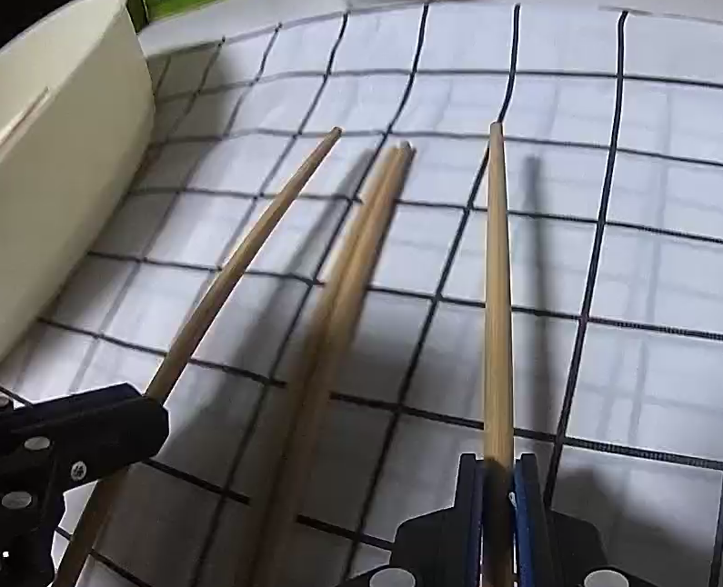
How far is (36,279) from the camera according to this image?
8.90 inches

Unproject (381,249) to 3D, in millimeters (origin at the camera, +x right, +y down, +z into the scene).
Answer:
(7, -15, 196)

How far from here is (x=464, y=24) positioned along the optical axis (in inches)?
9.18

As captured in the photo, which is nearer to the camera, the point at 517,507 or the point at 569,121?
the point at 517,507

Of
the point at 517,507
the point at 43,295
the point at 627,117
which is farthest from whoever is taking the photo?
the point at 43,295

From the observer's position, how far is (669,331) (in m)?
0.144

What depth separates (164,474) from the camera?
0.173 m

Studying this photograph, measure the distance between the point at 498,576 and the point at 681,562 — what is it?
0.051m

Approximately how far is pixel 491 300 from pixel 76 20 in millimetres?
372

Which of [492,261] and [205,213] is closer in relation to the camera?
[492,261]

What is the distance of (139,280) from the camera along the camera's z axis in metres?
0.233

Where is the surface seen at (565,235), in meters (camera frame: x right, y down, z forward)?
(0.066, -0.020, 0.175)

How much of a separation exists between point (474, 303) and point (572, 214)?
0.048m

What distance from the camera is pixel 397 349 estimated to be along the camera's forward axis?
0.559 feet

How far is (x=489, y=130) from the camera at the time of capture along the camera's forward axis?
0.668 feet

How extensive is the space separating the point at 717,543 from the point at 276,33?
313mm

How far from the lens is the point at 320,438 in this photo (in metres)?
0.161

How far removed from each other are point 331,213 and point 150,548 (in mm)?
136

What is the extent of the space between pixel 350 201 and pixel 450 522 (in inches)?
5.82

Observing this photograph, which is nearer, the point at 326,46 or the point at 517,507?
the point at 517,507

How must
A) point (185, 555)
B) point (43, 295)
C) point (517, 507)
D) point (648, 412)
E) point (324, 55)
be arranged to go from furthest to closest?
point (324, 55) > point (43, 295) > point (185, 555) > point (648, 412) > point (517, 507)

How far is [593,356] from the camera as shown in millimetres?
148

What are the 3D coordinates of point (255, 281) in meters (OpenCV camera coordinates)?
(-0.040, -0.005, 0.207)
